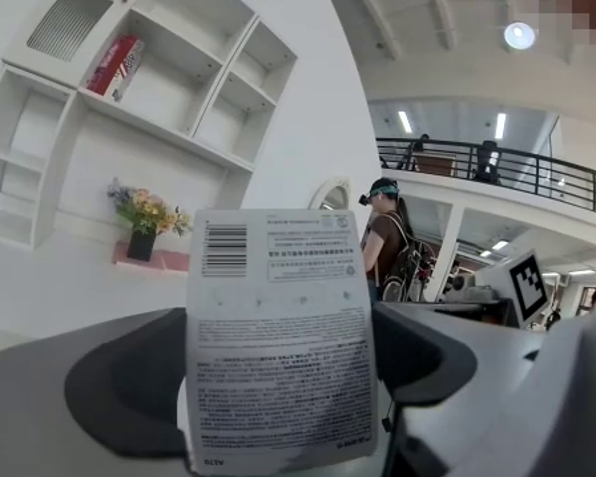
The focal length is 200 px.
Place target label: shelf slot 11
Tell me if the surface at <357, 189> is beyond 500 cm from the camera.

No.

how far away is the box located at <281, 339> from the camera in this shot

9.5 cm.

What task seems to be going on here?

Gripping and moving a box

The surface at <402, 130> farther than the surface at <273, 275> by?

473.7 cm.

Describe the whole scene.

A dark gripper holds a white box printed with a barcode and small text, in front of the camera. Behind it are white shelves, a dark vase of colourful flowers and a person wearing a cap and a backpack. An upper level with a black railing is visible on the right.

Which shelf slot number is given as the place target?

The place target is shelf slot 11.

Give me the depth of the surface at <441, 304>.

15.5 cm.

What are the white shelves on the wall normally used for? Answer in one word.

Storage

